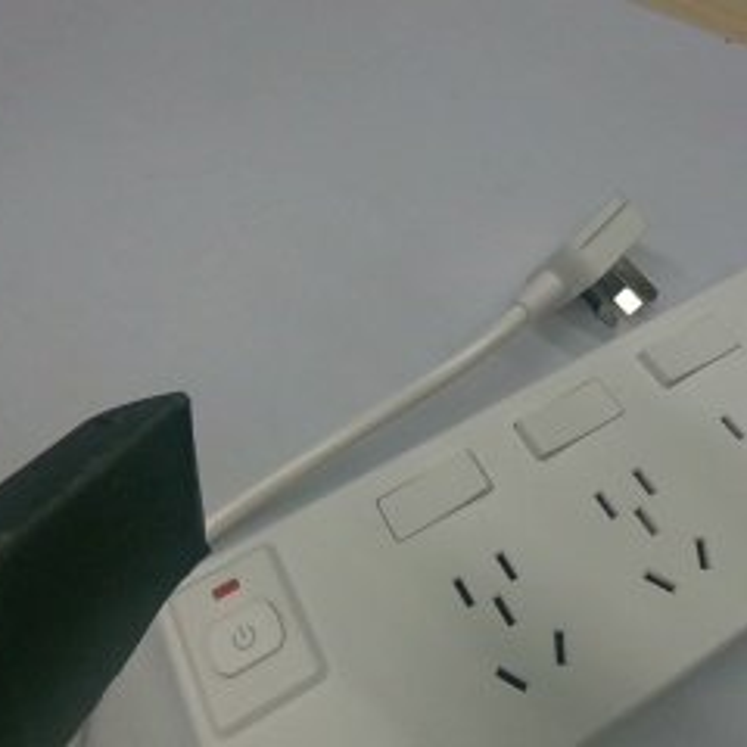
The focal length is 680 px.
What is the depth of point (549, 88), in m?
0.31
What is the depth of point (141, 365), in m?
0.24
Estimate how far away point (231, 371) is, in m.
0.24
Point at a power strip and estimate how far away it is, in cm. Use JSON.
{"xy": [474, 605], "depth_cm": 16.7}
